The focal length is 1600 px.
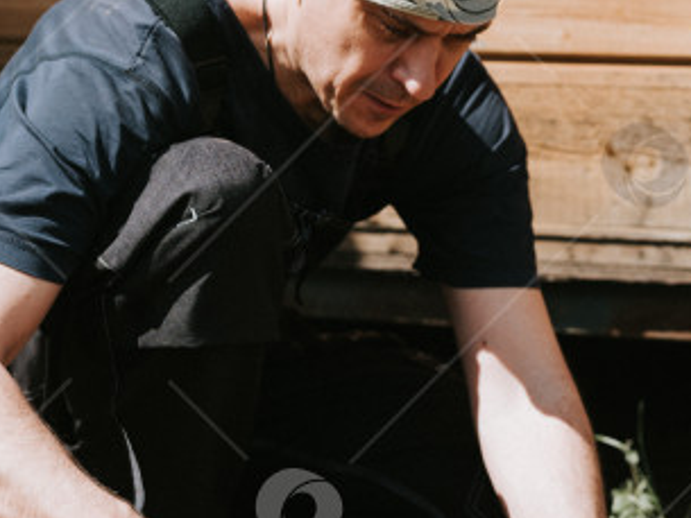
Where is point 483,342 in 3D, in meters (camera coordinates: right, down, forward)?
(0.26, 0.16, 3.02)

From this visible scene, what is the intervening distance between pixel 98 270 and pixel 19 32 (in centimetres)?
176

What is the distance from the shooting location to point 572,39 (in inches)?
155

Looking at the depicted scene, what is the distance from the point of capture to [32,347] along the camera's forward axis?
2.89 m

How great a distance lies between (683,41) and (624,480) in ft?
4.11

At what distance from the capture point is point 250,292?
2716 mm

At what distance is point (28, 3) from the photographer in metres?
4.24

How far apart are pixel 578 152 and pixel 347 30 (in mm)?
1492

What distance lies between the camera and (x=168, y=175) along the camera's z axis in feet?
8.72

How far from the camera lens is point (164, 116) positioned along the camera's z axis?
2.69 meters

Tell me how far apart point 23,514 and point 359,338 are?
1.32 meters

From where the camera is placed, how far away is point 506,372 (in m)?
2.99

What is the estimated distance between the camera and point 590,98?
3957mm

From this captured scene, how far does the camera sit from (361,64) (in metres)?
2.63

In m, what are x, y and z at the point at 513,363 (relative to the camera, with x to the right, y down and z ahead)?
(0.32, 0.20, 2.99)

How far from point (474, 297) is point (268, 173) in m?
0.54

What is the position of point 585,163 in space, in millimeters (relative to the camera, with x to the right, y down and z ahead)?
(599, -236, 3980)
